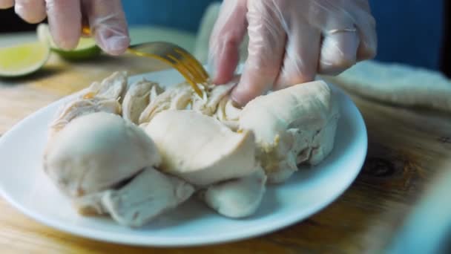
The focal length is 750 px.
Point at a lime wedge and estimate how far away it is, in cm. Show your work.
Pixel: (74, 53)
Endpoints: (41, 36), (99, 54)
Span in pixels = sqrt((99 - 41)^2 + (54 - 36)^2) = 61 px
True span ≈ 5.4 cm
Depth = focal length * true span / span in pixels = 750 * 5.4 / 61 = 66.4 cm
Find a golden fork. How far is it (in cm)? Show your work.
Pixel: (171, 59)
Endpoints: (84, 26), (207, 76)
Span in pixels = sqrt((207 - 84)^2 + (76 - 26)^2) = 133 px
True span ≈ 9.8 cm
Depth = focal length * true span / span in pixels = 750 * 9.8 / 133 = 55.3 cm
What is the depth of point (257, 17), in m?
0.53
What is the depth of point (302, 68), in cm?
52.8
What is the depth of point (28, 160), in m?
0.47
